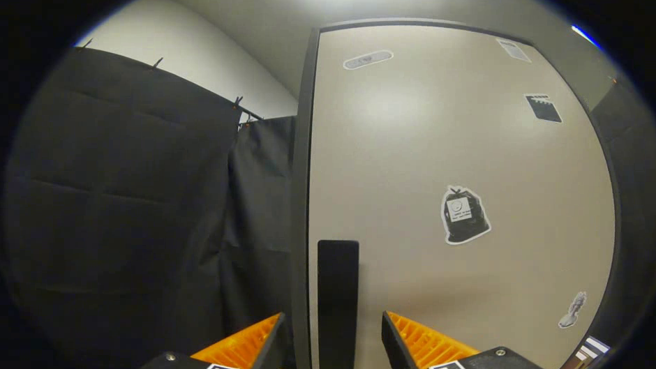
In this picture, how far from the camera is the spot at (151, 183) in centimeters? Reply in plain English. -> The range from the camera to the spot at (151, 183) is 75cm.
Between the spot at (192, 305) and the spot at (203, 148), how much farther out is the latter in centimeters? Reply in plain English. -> Along the depth axis, the spot at (203, 148) lies beyond the spot at (192, 305) by 31cm.
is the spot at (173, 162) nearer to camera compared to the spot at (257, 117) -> Yes.
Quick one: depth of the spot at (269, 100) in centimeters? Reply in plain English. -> The range from the camera to the spot at (269, 100) is 224cm.
